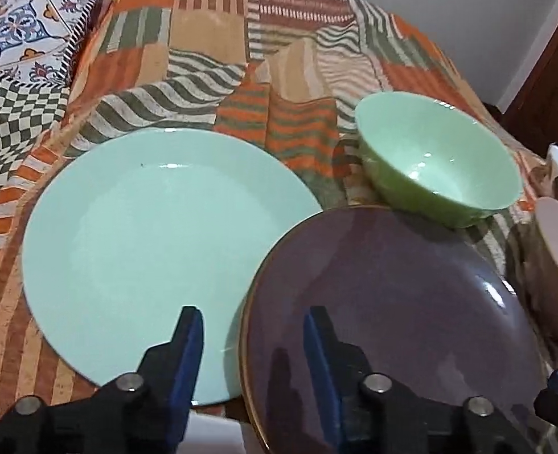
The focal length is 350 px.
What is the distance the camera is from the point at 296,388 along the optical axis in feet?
0.44

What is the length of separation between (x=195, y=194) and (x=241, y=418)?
141mm

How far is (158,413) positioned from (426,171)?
0.928ft

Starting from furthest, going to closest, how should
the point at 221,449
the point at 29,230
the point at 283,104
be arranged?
the point at 283,104 → the point at 29,230 → the point at 221,449

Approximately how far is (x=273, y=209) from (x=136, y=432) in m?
0.18

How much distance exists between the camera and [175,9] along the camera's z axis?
459 millimetres

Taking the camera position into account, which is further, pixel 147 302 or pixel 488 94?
pixel 488 94

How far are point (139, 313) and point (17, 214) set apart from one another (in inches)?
4.54

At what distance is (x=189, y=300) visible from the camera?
181mm

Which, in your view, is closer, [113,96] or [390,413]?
[390,413]

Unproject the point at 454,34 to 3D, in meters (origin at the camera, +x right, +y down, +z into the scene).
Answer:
(0.948, -1.014, 1.489)

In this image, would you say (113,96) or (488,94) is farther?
(488,94)

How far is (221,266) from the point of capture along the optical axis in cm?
19.8

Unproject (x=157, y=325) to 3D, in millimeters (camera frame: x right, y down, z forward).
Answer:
(-62, 51, 167)

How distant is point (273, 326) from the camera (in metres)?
0.15

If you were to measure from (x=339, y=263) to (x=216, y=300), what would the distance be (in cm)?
7.0

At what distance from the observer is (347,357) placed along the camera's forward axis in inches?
3.53

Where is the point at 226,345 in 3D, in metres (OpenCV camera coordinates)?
(-0.026, 0.060, 0.167)

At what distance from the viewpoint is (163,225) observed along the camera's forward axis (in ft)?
0.68

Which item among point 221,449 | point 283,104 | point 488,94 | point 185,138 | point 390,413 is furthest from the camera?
point 488,94

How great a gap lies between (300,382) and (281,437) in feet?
0.09

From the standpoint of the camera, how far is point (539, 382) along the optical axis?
0.514 ft

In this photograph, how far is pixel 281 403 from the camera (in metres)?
0.13
